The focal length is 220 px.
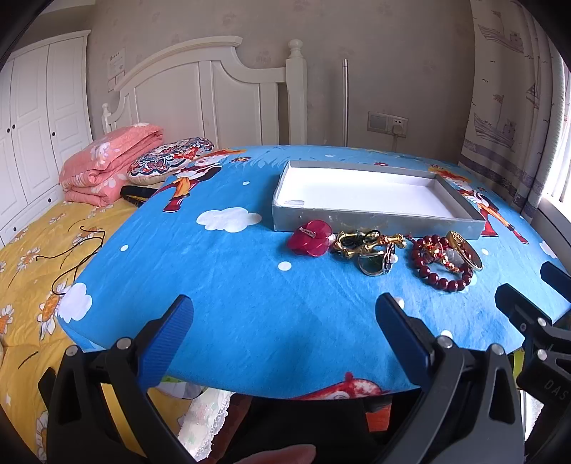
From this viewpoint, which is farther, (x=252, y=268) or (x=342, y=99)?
(x=342, y=99)

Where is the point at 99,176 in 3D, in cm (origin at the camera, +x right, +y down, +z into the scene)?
(-85.6, -27.0, 72.4)

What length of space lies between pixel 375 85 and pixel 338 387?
3.247ft

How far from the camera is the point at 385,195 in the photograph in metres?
0.325

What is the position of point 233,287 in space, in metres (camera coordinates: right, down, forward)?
(-0.046, 0.047, 0.191)

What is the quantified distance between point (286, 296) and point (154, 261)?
0.156m

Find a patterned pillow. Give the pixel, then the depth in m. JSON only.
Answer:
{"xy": [171, 161], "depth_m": 0.659}

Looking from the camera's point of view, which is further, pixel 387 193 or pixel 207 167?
pixel 207 167

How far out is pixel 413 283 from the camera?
0.599 ft

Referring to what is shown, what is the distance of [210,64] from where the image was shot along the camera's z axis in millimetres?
777

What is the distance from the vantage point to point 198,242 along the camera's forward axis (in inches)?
9.70

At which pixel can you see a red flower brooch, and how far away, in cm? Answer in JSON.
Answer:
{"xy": [310, 238], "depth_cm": 21.2}

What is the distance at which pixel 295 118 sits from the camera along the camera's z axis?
82.9 cm

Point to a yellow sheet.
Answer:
[32,257]

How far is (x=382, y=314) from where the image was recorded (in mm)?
103

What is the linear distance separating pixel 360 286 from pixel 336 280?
0.076 feet

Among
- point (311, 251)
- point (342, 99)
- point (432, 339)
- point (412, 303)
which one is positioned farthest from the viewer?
point (342, 99)

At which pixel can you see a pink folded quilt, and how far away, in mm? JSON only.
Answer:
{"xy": [107, 164], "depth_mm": 722}

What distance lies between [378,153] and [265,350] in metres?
0.588

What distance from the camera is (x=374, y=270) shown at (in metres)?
0.197

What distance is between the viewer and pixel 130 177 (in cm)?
65.8
